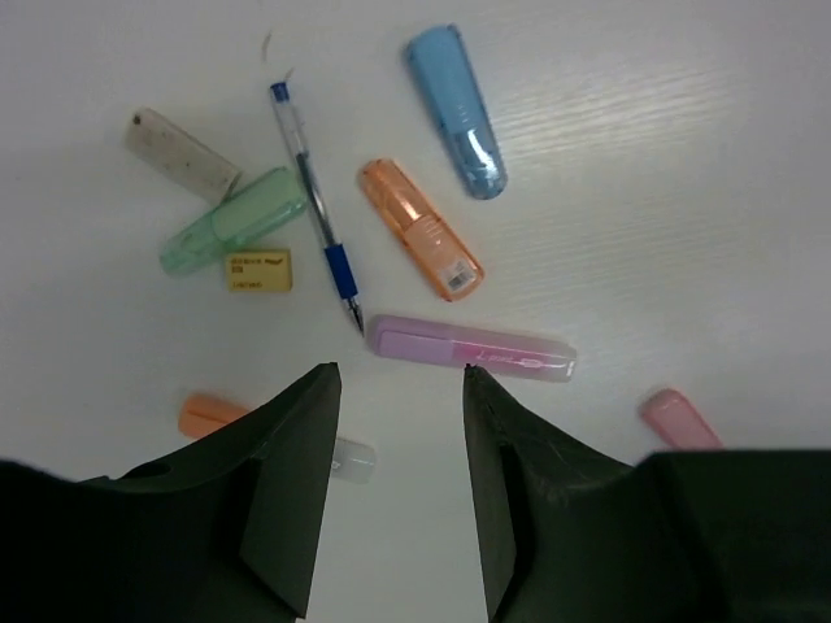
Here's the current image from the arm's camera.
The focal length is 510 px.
To place the yellow eraser at (255, 271) at the lilac marker at (399, 338), the robot would have to move it horizontally to the right in the image.
Increasing the gripper's distance from the small blue pen cap at (436, 57) requires a lateral move to the left.
For the small blue pen cap at (436, 57) versus the yellow eraser at (255, 271) in the camera frame, the vertical direction is up.
Toward the lilac marker at (399, 338), the small blue pen cap at (436, 57) must move in the image in this vertical direction: down.
